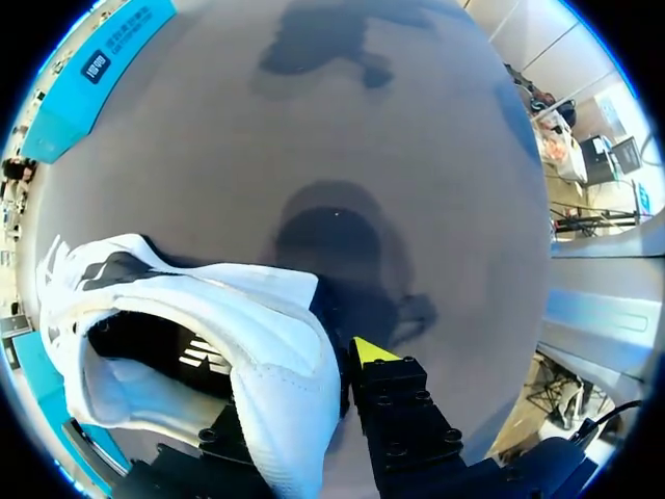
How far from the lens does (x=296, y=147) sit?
0.475 ft

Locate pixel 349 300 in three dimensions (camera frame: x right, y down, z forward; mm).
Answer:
(12, 31, 145)

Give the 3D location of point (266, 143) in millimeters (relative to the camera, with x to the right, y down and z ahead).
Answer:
(-48, -82, 144)

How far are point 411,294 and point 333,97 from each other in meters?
0.17

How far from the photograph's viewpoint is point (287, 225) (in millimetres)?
144

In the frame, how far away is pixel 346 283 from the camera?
145 mm

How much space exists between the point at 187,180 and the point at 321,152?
0.11 metres

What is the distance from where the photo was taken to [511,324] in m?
0.15

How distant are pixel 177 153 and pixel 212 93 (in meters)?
0.07

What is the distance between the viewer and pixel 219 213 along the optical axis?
142 millimetres

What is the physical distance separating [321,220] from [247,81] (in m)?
0.15

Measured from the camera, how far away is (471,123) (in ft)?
0.49

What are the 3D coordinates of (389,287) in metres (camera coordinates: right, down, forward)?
(0.040, 0.022, 0.146)

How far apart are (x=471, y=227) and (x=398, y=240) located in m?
0.07

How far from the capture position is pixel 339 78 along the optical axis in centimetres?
14.7

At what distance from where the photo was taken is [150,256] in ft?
0.44

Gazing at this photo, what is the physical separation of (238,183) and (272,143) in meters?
0.04

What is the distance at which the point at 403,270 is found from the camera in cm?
14.6
